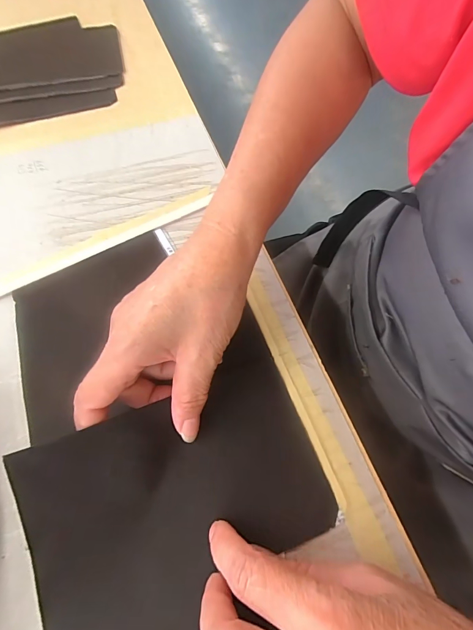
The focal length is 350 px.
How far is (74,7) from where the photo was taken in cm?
45.6

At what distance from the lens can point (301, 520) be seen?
0.224m

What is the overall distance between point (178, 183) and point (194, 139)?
0.205 ft

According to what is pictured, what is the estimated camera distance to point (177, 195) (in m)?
0.331

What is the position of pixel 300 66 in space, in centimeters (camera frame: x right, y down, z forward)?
(4.5, -17.7, 23.7)

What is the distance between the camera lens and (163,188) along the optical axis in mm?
335

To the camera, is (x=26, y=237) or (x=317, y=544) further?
(x=26, y=237)

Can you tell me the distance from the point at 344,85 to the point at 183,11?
6.936 feet

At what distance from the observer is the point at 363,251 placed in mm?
364

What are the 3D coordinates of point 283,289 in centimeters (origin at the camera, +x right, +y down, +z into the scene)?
(3.8, -2.3, 28.9)

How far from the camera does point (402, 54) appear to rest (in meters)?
0.208

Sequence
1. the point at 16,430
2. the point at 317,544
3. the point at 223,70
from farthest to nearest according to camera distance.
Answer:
the point at 223,70
the point at 16,430
the point at 317,544

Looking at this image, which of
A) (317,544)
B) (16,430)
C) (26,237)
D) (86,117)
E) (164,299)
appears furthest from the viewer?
(86,117)

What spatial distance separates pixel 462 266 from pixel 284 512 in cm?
18.6

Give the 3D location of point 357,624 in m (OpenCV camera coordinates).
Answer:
(0.048, 0.121, 0.149)

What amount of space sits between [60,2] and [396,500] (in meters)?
0.736

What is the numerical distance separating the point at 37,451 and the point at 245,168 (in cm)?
20.6

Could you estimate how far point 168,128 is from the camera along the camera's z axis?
14.60 inches

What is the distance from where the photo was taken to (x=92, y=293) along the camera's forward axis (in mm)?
291

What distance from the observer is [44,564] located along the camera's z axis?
20.1cm

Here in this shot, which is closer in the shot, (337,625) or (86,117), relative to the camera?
(337,625)

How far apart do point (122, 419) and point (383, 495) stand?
0.170m
